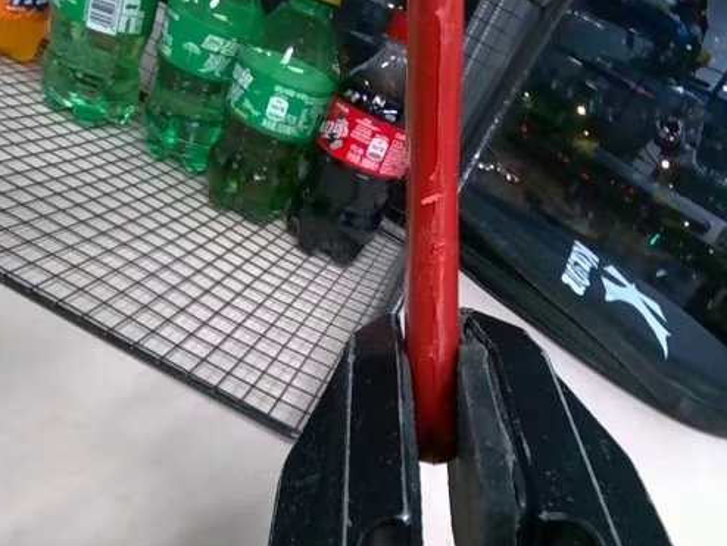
Along the camera's viewing axis, the opener near (433, 149) is 81mm out.
The distance between the camera and point (390, 471) comes out to 62mm.
The distance from the camera to point (443, 105) is 81mm.
The distance between the camera and point (136, 87) comes out to 388mm.
When point (127, 412) and point (114, 277) are compared by distance to the camera, the closer is point (127, 412).
